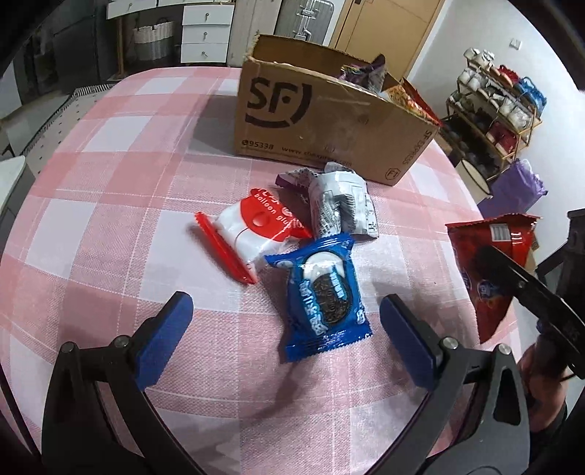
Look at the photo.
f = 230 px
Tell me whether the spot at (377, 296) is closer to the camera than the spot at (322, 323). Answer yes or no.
No
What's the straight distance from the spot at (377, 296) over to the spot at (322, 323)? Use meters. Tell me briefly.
Around 0.079 m.
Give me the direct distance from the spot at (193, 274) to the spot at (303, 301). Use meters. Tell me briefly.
Around 0.089 m.
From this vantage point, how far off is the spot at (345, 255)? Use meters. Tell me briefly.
0.165 m, roughly.
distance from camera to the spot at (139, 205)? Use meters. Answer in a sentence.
The depth is 0.187 m.
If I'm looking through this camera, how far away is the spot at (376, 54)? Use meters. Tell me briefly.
Around 1.934 m.
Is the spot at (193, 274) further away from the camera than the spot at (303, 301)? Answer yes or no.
Yes
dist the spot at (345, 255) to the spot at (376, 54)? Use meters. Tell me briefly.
Just about 2.930 m.
